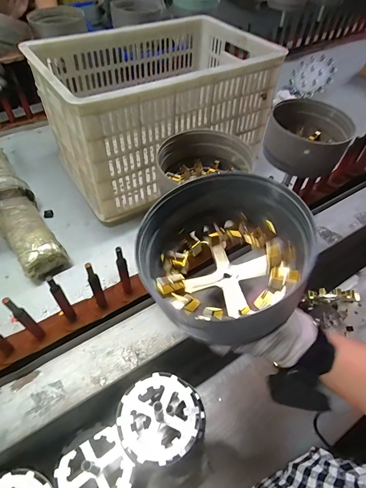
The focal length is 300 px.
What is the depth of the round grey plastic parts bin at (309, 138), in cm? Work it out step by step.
Endpoints: (263, 137), (354, 137)
Real span ≈ 15.9 cm
Span in pixels = 354 - 263 = 91 px
Depth = focal length * real span / span in pixels = 300 * 15.9 / 91 = 52.4 cm
